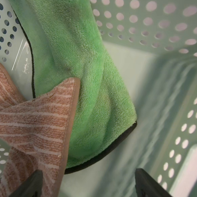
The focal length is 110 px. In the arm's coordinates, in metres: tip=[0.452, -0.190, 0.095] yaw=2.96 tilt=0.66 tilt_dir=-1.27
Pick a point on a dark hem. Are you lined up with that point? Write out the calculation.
Dark hem: pixel (115, 144)
Where the gripper would land if lowered vertically: (104, 148)
Offset right in the image ≈ 0.014 m
Offset up in the image ≈ 0.007 m
Image right, in the arm's axes = (cos(yaw), sin(yaw)) = (cos(2.96), sin(2.96)) = (-0.984, 0.181)
Image up, in the arm's axes = (-sin(yaw), cos(yaw)) = (-0.181, -0.984)
Move = offset right × image right + offset up × image up = 0.014 × (-0.984, 0.181) + 0.007 × (-0.181, -0.984) = (-0.015, -0.004) m
New position = tip + move = (0.452, -0.190) + (-0.015, -0.004) = (0.437, -0.194) m
Length of the move = √((-0.015)² + (-0.004)²) = 0.016 m
Lined up (within 0.02 m)? 0.016 < 0.02, so yes
